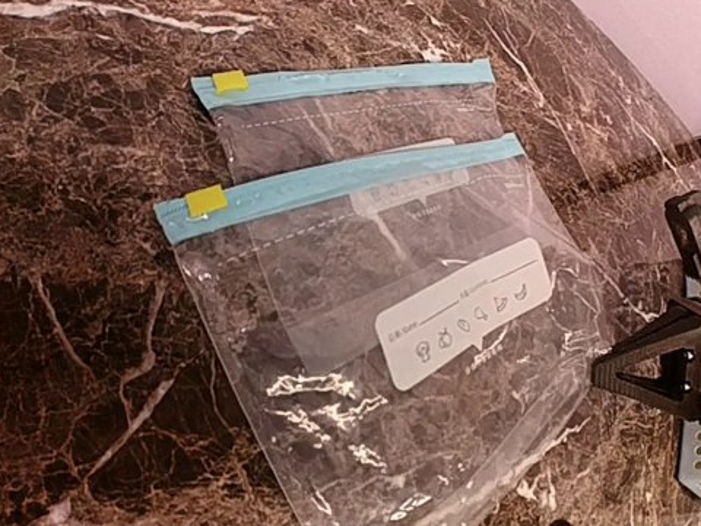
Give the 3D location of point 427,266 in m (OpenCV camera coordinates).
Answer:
(0.037, 0.002, 0.242)

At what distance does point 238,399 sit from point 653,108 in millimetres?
671

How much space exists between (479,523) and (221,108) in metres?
0.228

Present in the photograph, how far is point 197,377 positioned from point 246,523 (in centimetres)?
5.6

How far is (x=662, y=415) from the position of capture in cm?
38.0

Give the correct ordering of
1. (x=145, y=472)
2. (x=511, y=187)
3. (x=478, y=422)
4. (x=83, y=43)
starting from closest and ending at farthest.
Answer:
(x=145, y=472) → (x=83, y=43) → (x=478, y=422) → (x=511, y=187)

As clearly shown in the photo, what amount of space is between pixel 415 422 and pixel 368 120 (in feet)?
0.482

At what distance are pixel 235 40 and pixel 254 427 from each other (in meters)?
0.166

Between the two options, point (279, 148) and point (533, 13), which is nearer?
point (279, 148)

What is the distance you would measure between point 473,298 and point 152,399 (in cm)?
15.7

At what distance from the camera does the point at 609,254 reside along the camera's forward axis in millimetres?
372

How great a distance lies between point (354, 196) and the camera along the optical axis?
226mm

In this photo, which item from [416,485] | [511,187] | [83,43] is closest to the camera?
[83,43]

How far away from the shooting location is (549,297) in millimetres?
301

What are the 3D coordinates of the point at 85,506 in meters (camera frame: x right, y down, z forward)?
(-0.086, 0.076, 0.132)

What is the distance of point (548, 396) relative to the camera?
0.912 feet

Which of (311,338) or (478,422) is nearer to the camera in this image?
(311,338)

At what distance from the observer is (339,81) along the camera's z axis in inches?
9.10

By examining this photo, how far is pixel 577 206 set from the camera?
355 millimetres

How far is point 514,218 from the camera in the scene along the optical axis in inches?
11.74

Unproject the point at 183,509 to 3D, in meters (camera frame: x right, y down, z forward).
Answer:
(-0.057, 0.083, 0.150)

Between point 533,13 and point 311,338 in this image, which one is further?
point 533,13

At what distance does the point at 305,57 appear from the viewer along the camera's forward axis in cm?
23.1
